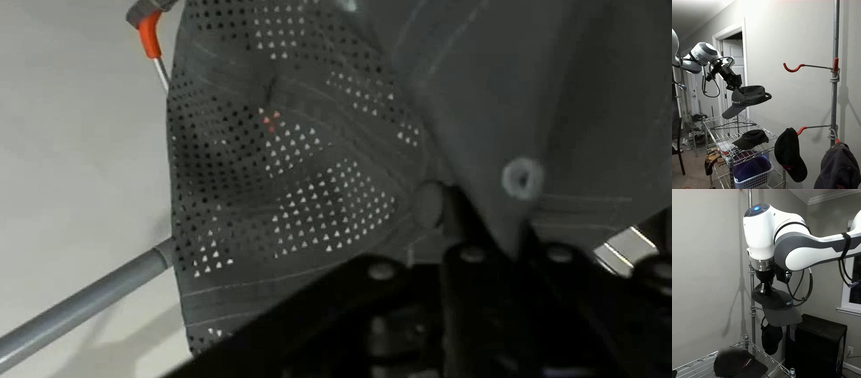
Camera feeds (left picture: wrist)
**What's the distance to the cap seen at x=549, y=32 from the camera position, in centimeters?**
About 13.6cm.

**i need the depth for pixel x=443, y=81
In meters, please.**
About 0.142m.

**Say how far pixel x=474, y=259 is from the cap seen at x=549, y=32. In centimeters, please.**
About 5.2cm.

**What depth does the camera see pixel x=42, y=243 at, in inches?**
About 33.8in.

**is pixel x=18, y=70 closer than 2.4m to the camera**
Yes.

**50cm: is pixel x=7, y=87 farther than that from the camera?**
Yes.

